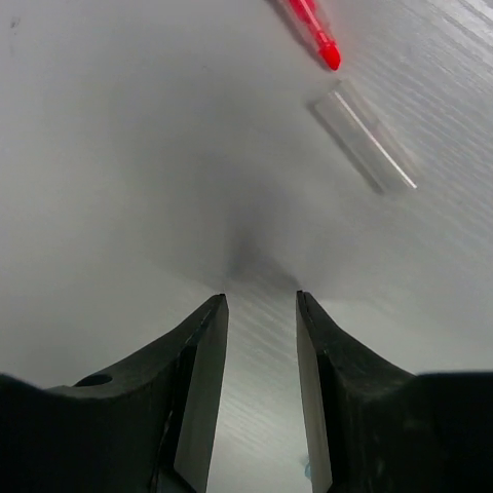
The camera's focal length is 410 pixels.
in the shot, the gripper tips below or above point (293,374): above
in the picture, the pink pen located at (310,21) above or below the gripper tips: above
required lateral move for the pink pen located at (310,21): right
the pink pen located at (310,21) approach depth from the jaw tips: 4 centimeters
